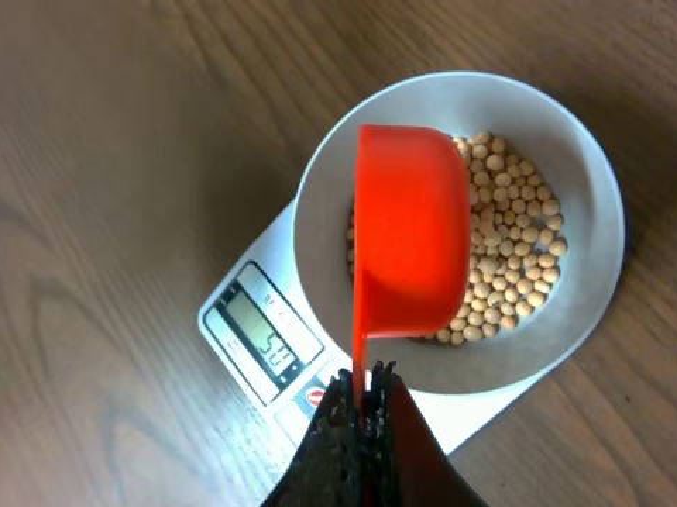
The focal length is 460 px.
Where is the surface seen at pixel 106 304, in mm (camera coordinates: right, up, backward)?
(-166, -37, -331)

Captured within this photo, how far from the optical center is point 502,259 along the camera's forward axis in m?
0.193

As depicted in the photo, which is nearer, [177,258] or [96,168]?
[177,258]

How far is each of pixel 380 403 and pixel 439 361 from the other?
11.3 centimetres

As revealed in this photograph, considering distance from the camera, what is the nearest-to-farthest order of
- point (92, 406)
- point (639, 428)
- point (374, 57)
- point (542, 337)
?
1. point (542, 337)
2. point (639, 428)
3. point (374, 57)
4. point (92, 406)

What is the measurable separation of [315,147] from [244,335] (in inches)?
4.73

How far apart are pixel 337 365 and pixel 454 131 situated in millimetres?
132

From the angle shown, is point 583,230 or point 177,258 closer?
point 583,230

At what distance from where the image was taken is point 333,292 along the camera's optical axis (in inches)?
7.67

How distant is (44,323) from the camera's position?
353 millimetres

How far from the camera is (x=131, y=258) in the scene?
12.81 inches

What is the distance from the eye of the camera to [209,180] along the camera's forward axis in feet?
1.000

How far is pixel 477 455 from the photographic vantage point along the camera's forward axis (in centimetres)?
23.6

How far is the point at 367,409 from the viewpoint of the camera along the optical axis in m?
0.083

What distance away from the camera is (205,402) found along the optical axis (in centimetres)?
29.8

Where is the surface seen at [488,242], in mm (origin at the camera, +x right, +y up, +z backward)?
(63, 4, -190)

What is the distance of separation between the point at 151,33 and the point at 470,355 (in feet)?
1.014
